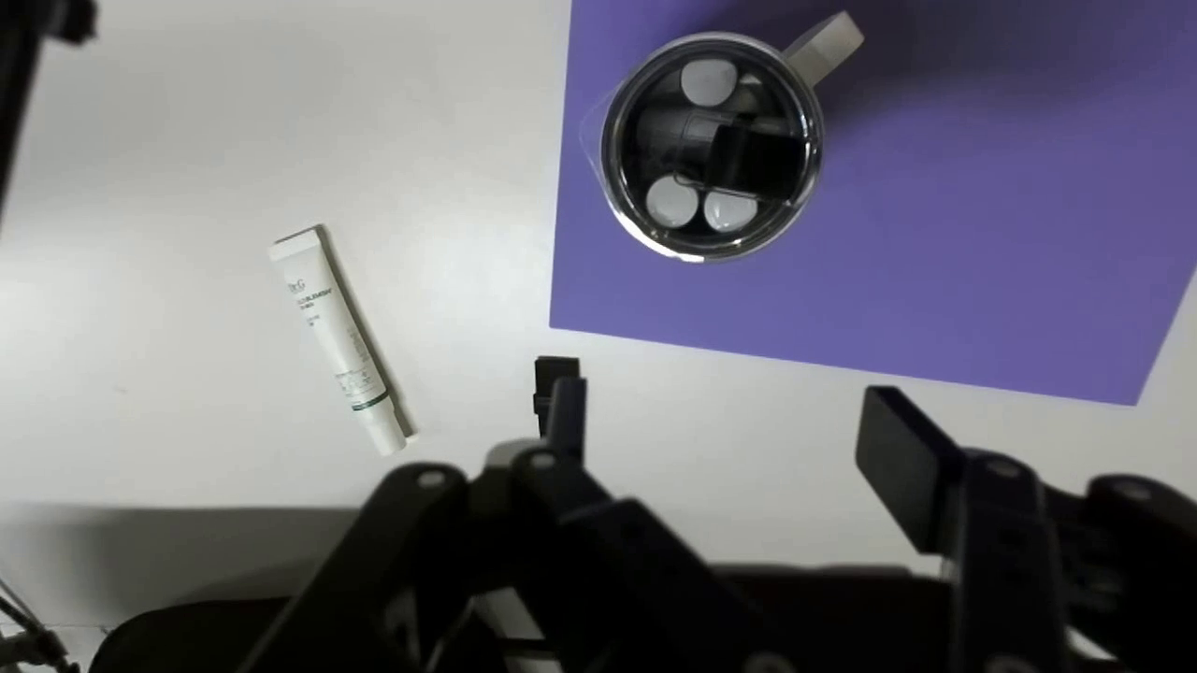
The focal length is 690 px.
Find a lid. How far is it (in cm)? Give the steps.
Position in the image: (686, 154)
Edges: (602, 143), (819, 143)
Size in pixels = 819 - 602 = 217 px
Physical size ~ 8.2 cm
Depth = focal length * physical size / size in pixels = 690 * 8.2 / 217 = 26.1 cm
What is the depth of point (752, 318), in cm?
38.5
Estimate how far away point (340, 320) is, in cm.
40.5
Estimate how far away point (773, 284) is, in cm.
37.7
